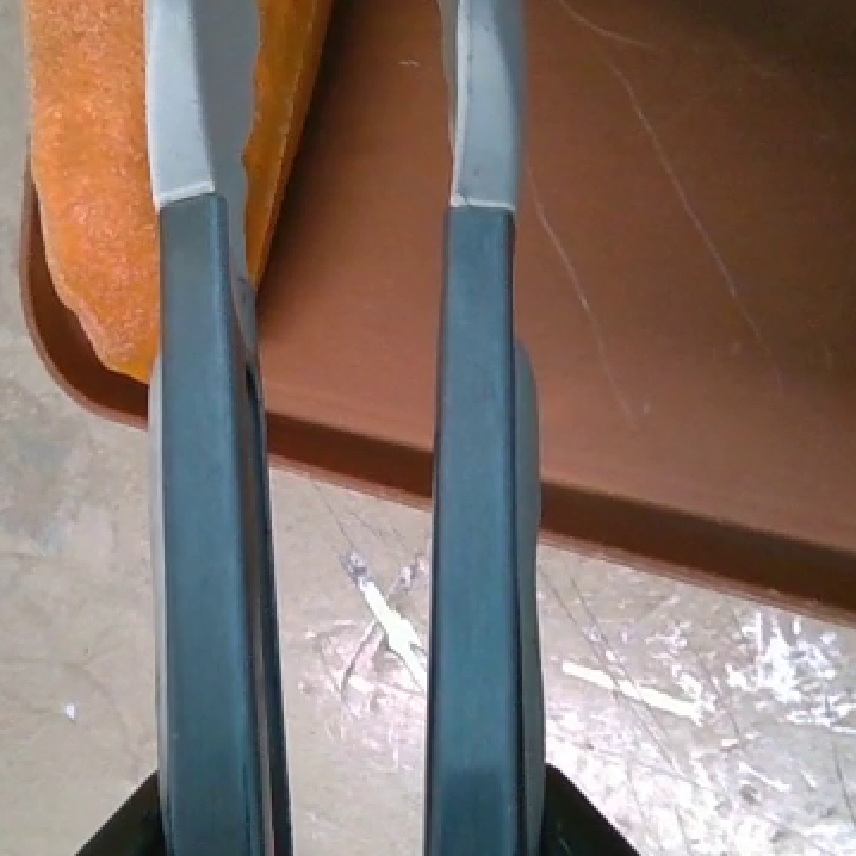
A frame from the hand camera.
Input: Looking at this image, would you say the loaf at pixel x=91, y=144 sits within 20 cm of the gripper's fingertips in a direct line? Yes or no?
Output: Yes.
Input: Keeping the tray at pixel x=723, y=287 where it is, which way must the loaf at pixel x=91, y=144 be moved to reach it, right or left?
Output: Right.
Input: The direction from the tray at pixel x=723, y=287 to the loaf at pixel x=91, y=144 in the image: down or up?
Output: Up.
